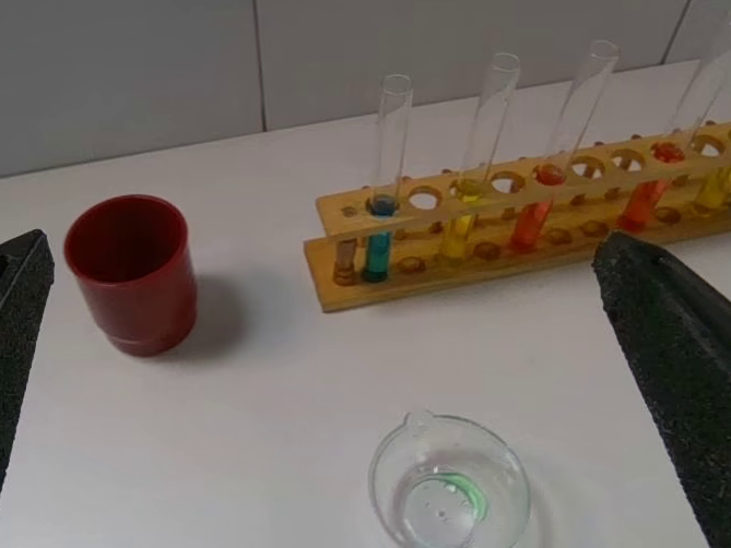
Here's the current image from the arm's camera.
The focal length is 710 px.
To place the red cup at the wooden rack seen at (610, 162), the robot would have to move it horizontally to the right in the image.
For it to be horizontally centred in the picture, the tube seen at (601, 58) would have to travel to the left.
